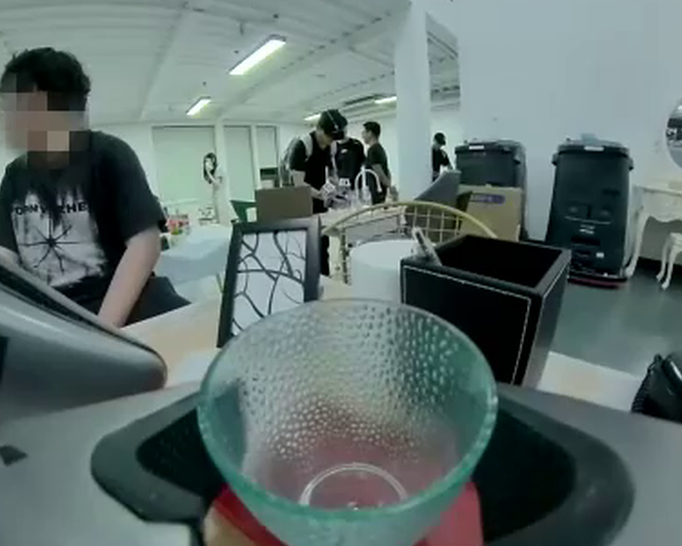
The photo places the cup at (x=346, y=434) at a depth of 0.12 meters.
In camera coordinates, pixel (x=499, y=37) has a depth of 1.87 meters.
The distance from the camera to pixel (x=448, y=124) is 3.61 meters.
